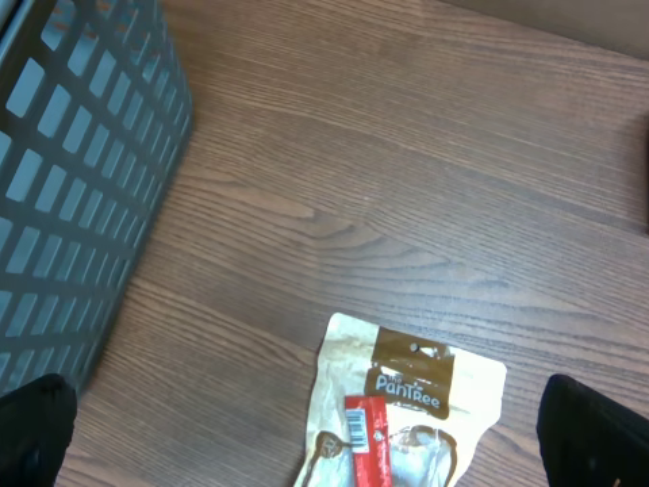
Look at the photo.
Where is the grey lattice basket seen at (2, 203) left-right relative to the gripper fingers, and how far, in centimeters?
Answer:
13.9 cm left.
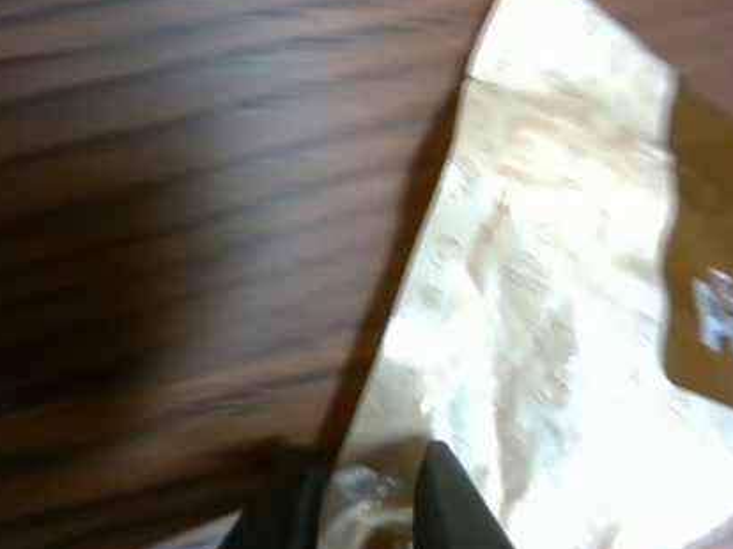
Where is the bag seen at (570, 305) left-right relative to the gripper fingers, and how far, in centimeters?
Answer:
3.7 cm right.
